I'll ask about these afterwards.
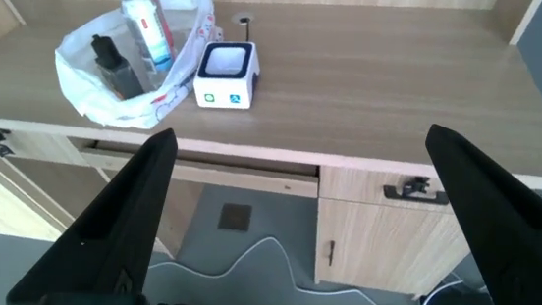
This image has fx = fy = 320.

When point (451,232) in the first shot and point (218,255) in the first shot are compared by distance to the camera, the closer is point (451,232) in the first shot.
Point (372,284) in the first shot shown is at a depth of 0.905 m.
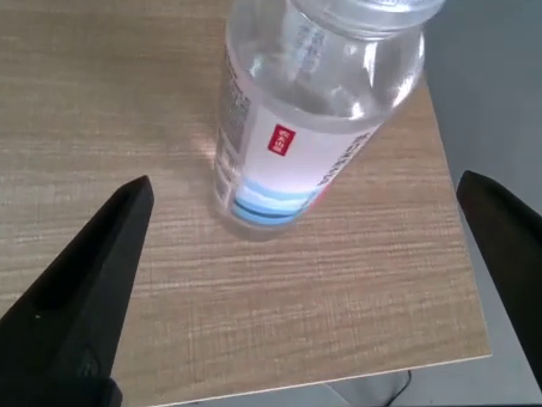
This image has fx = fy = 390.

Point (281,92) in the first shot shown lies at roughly 0.588 m from the camera.
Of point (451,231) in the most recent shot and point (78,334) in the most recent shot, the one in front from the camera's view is point (78,334) in the most recent shot.
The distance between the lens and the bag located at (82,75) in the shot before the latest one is 0.508 m.
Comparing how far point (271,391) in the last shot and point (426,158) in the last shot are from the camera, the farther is point (426,158) in the last shot.
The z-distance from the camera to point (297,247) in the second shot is 0.248 m.
